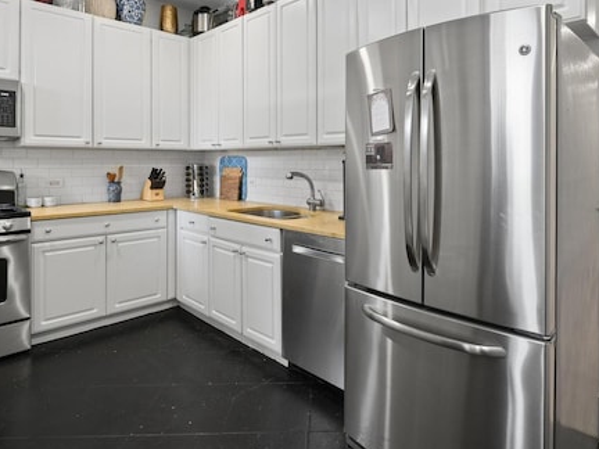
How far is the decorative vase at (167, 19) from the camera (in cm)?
384.4
